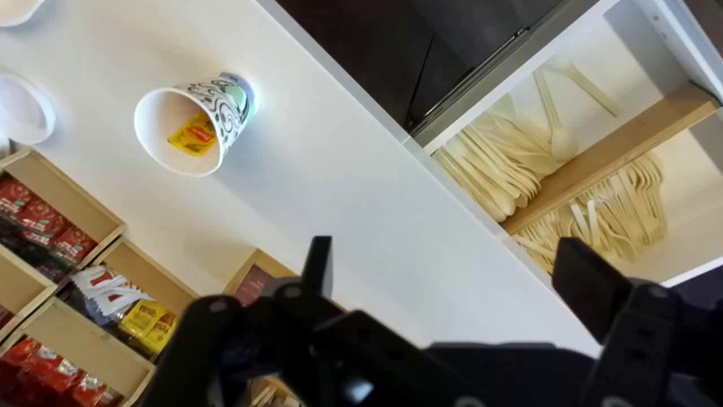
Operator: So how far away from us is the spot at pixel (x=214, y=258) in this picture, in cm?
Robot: 63.5
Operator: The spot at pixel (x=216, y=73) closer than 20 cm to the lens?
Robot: no
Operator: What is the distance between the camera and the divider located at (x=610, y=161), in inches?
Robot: 20.7
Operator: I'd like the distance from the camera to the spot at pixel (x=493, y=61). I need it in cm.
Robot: 55.0
